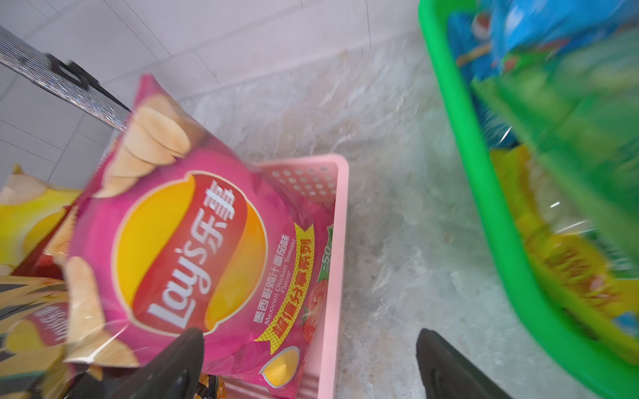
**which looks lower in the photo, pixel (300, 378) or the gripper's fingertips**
pixel (300, 378)

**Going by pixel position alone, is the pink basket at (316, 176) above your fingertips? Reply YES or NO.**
YES

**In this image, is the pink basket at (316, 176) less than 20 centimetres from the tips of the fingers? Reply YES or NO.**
YES

